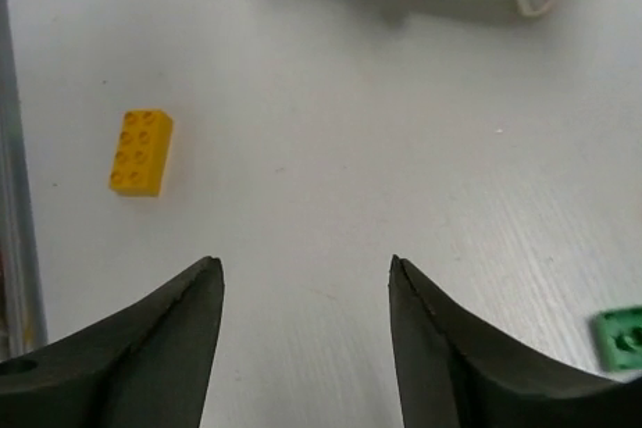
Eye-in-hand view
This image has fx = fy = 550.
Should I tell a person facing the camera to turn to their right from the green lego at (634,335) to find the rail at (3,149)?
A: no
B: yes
B: yes
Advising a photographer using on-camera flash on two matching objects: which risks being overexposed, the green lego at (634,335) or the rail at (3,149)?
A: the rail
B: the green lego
B: the green lego
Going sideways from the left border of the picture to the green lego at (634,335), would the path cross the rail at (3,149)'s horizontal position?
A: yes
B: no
A: yes
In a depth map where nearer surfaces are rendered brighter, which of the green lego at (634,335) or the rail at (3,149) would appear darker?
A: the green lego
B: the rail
B: the rail
